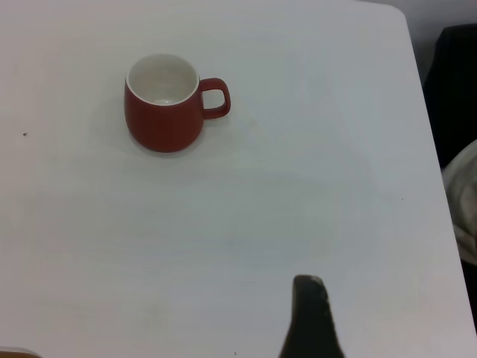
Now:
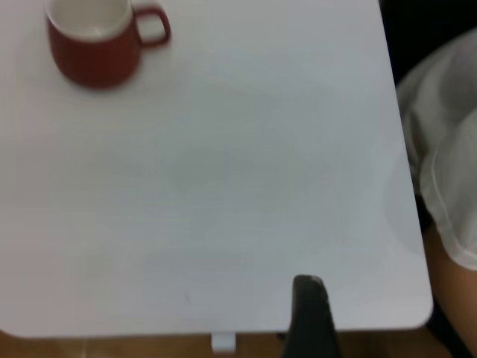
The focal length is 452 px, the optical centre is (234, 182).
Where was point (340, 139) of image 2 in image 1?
[390, 209]
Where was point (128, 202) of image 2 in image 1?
[182, 256]
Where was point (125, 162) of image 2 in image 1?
[182, 219]
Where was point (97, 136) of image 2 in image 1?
[158, 194]
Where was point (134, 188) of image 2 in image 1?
[189, 243]
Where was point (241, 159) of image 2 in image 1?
[291, 222]
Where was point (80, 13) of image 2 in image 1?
[153, 87]
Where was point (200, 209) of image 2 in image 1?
[250, 268]
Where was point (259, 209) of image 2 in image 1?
[308, 272]
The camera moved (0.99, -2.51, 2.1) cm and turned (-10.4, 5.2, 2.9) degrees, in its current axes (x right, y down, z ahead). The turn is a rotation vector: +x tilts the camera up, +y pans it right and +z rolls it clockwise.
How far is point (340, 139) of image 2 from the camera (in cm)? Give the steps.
Match in image 1: (390, 209)
Lens distortion: small
With the camera's turn undone = (390, 209) rotated by (10.4, -5.2, -2.9) degrees = (345, 120)
Parallax in y = 120 − 139 = -19 px
Pixels from centre = 120 − 182 = -62 px
Depth = (focal length × move down − pixels from centre × move ahead) / parallax = (452 × (-2.51) − (-62) × 2.1) / (-19) = (-1134.52 − (-130.2)) / (-19) = -1004.32 / (-19) = 52.9 cm
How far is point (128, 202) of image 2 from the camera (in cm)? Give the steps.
Match in image 1: (182, 256)
Lens distortion: small
With the camera's turn undone = (182, 256) rotated by (10.4, -5.2, -2.9) degrees = (143, 177)
Parallax in y = 177 − 202 = -25 px
Pixels from centre = 177 − 182 = -5 px
Depth = (focal length × move down − pixels from centre × move ahead) / parallax = (452 × (-2.51) − (-5) × 2.1) / (-25) = (-1134.52 − (-10.5)) / (-25) = -1124.02 / (-25) = 45.0 cm
